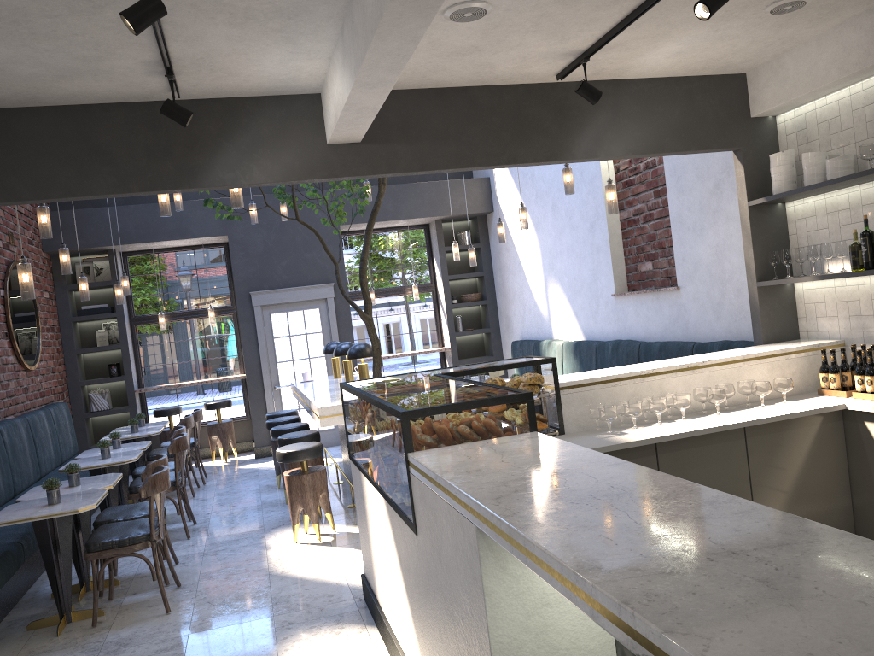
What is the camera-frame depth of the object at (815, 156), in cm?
476.3
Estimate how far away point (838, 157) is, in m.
4.544
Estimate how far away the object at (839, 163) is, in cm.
458.3
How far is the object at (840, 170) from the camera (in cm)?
458.4
